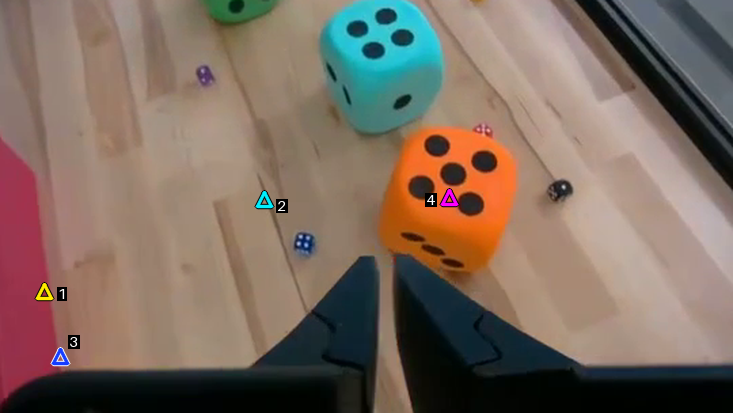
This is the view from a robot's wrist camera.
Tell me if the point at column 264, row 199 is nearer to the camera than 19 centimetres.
nope
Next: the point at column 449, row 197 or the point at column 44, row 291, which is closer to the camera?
point at column 449, row 197
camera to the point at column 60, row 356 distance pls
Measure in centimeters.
32.2
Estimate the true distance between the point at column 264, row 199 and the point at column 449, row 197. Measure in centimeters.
16.6
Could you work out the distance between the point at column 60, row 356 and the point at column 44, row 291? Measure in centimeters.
5.2
